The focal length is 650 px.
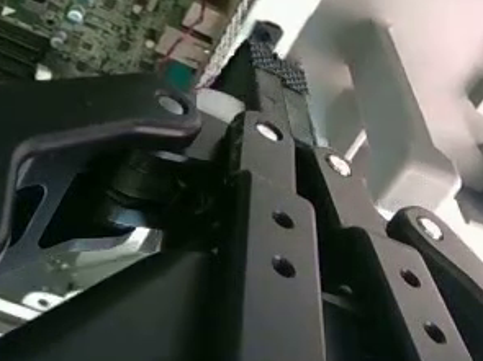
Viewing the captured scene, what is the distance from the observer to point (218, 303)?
0.265 feet

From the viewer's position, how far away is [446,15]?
36.3 centimetres

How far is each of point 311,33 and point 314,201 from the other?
26.6 centimetres

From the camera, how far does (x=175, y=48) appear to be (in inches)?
13.11

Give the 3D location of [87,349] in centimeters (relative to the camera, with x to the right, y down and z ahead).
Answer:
(-1.7, 1.8, 7.1)

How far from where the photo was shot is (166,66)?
36.8cm

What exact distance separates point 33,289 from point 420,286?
0.21m

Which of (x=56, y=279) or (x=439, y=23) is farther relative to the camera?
(x=439, y=23)

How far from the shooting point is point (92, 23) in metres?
0.36

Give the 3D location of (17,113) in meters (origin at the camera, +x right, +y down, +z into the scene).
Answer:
(-0.032, -0.010, 0.092)

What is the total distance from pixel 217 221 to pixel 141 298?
2.6 cm

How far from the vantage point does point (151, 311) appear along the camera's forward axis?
81 mm

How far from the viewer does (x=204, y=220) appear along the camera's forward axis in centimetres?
11.2

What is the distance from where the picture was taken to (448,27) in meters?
0.37

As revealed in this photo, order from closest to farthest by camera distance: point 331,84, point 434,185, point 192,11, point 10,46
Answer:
point 434,185
point 192,11
point 10,46
point 331,84

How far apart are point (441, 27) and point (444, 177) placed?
141 millimetres

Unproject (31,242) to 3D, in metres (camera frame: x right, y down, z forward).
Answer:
(-0.032, 0.009, 0.099)

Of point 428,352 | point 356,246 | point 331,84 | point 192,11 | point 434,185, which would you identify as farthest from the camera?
point 331,84

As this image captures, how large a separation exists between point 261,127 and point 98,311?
2.31 inches

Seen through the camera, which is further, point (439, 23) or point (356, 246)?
point (439, 23)

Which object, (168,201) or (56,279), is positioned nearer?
(168,201)

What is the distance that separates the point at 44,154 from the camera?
0.297 ft

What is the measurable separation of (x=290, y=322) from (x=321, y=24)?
0.31 metres
